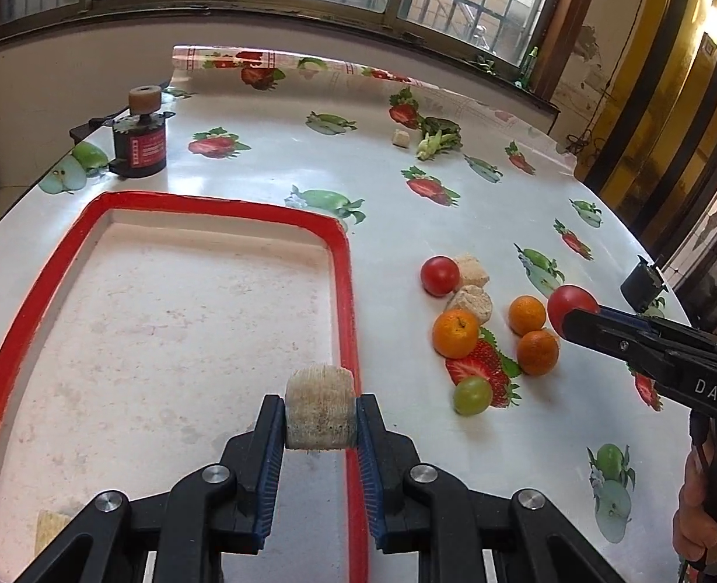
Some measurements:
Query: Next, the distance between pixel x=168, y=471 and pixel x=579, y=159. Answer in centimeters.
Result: I'd say 179.5 cm.
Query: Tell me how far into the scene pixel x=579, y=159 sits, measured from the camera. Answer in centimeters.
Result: Depth: 135.3 cm.
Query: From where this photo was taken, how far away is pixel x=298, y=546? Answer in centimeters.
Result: Roughly 14.3 cm from the viewpoint.
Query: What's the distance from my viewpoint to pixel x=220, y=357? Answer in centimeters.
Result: Maybe 20.2 cm.
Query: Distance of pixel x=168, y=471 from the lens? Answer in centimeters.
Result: It's 14.6 cm away.
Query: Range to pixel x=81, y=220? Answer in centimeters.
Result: It's 20.8 cm away.
